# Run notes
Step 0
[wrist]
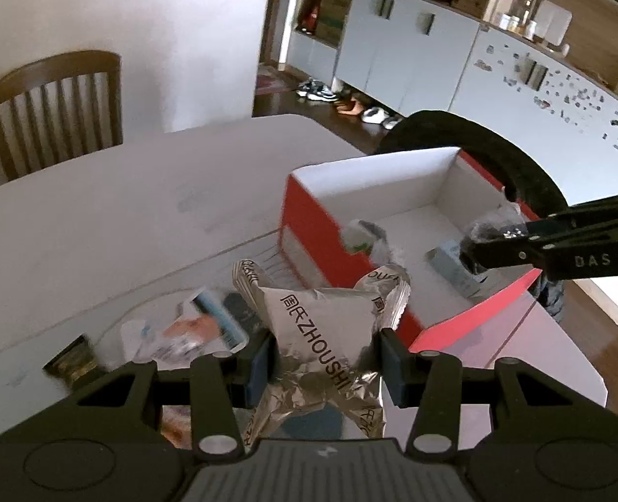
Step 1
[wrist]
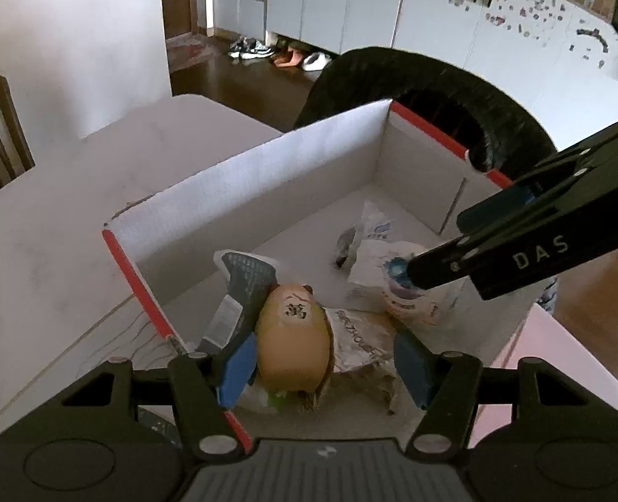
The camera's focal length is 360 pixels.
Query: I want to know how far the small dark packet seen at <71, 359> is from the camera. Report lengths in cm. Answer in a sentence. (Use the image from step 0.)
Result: The small dark packet seen at <71, 359> appears at a camera distance of 25.9 cm.
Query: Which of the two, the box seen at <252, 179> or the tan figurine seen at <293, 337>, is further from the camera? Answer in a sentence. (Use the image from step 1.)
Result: Of the box seen at <252, 179> and the tan figurine seen at <293, 337>, the one sitting further away is the box.
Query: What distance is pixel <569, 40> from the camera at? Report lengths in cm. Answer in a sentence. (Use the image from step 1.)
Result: Pixel <569, 40> sits 108.1 cm from the camera.
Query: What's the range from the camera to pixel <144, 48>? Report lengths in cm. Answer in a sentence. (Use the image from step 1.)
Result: The camera is separated from pixel <144, 48> by 98.5 cm.
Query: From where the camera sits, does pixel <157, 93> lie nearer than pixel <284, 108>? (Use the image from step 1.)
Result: Yep.
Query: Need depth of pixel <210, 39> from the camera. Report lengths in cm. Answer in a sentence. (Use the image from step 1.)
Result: Pixel <210, 39> is at a depth of 250.8 cm.
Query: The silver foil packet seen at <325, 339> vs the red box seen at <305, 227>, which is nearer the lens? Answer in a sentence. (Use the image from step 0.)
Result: Between the red box seen at <305, 227> and the silver foil packet seen at <325, 339>, the nearer to the camera turns out to be the silver foil packet.
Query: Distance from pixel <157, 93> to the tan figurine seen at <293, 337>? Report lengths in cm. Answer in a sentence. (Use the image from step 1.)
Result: The distance of the tan figurine seen at <293, 337> from pixel <157, 93> is about 124.6 cm.
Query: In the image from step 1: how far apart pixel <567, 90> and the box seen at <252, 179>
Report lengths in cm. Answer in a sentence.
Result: The 3D distance between pixel <567, 90> and the box seen at <252, 179> comes to 168.4 cm.
